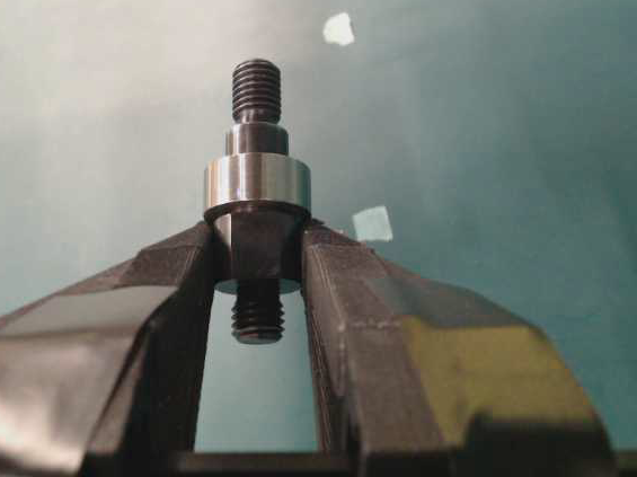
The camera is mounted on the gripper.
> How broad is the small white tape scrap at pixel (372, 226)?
0.011 m
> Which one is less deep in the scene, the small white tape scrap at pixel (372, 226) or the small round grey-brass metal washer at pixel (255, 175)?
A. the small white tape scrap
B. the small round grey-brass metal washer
B
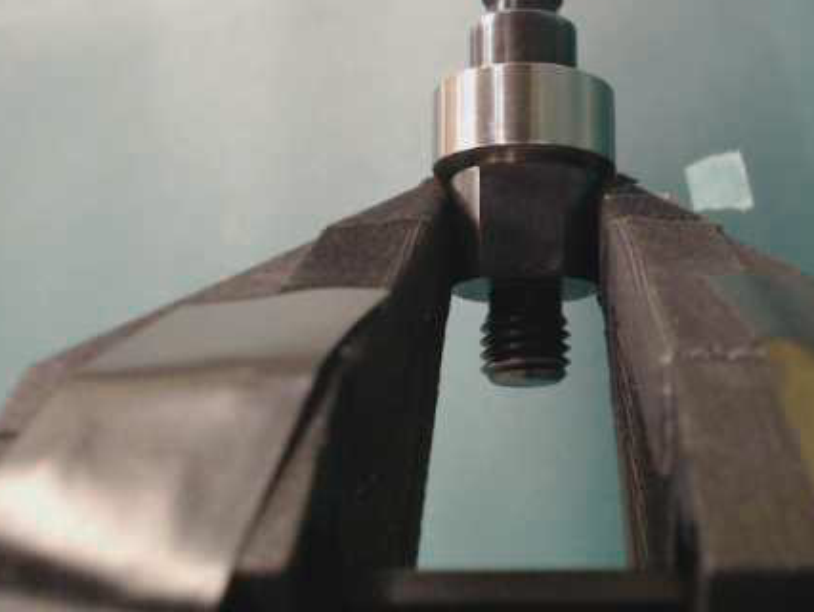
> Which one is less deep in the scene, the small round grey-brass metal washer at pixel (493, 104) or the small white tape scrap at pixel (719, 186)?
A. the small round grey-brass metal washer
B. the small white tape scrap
A
